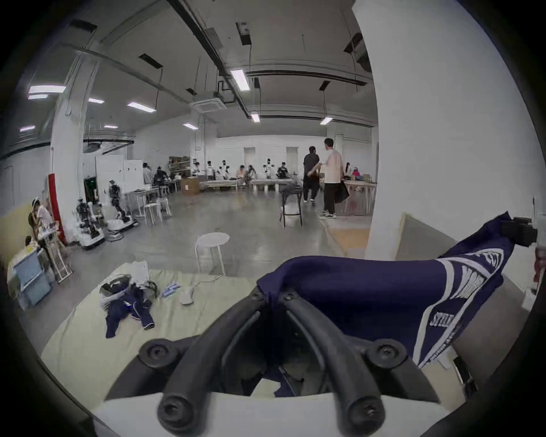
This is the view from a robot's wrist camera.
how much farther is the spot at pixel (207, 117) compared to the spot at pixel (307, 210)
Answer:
2.09 m
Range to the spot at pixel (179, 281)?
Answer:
0.80 m
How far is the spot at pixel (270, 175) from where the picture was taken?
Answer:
6.81 m
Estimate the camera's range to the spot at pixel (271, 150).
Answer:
6.50 m
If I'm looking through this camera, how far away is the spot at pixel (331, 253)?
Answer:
2.06 m
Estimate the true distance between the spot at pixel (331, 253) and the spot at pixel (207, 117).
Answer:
7.72 m
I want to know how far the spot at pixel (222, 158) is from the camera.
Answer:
6.66 m
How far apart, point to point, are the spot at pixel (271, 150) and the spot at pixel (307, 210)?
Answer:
3.74 m
